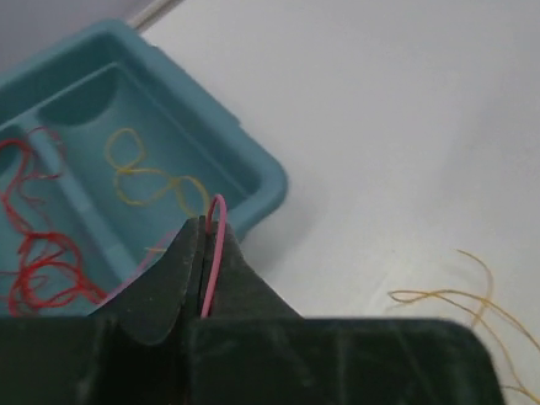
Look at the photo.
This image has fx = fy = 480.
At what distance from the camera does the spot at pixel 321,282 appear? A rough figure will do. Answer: Estimated at 41 centimeters.
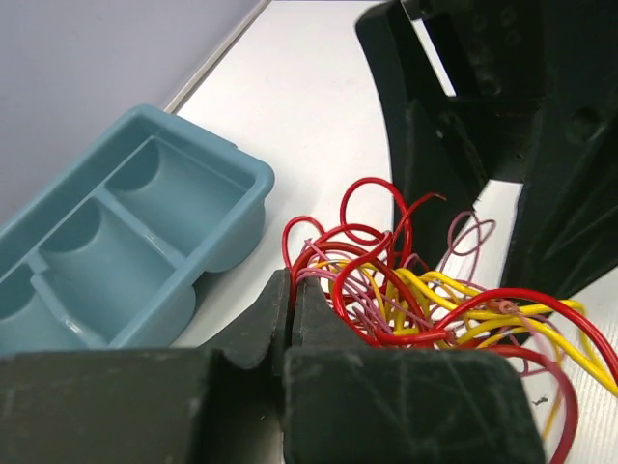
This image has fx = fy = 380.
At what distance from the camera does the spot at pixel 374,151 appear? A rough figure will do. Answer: Estimated at 49 centimeters.
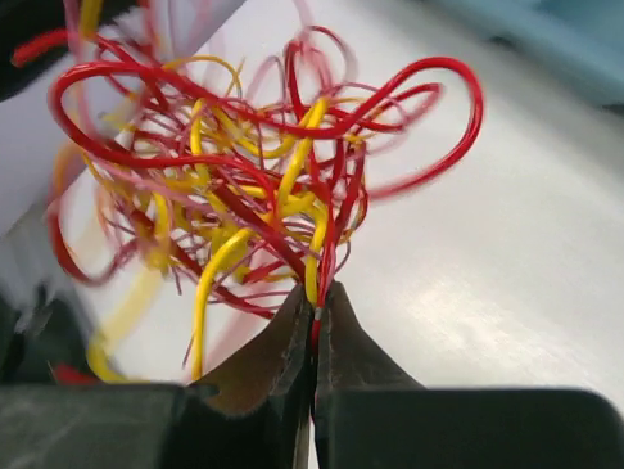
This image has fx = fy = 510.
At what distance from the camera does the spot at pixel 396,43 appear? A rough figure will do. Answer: Estimated at 49 centimeters.
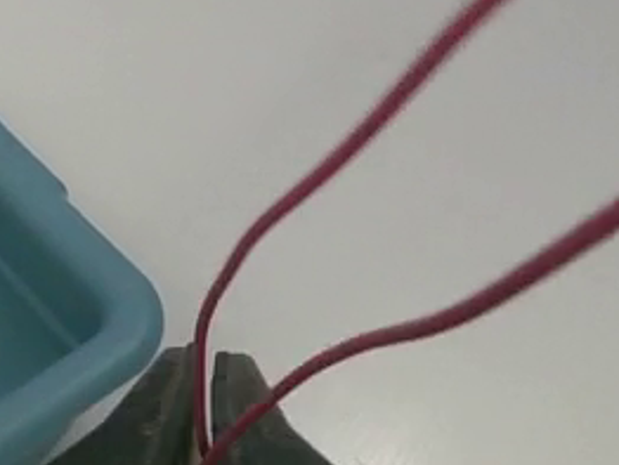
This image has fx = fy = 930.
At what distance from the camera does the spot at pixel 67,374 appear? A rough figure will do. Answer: Estimated at 30 centimeters.
